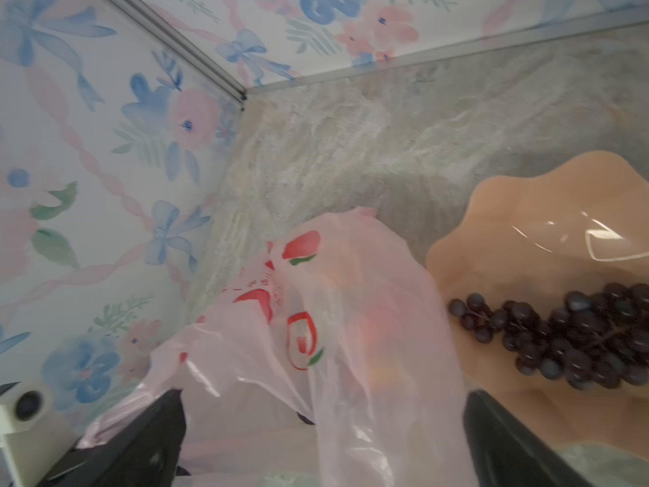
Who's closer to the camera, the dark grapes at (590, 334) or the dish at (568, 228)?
That would be the dark grapes.
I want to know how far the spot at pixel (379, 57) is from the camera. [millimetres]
551 mm from the camera.
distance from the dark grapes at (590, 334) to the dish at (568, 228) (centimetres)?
My estimate is 10.8 cm.
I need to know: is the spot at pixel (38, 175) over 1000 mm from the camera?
no
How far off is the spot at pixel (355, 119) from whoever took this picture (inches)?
Around 21.8 in.
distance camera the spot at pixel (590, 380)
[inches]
That's 9.9 in.
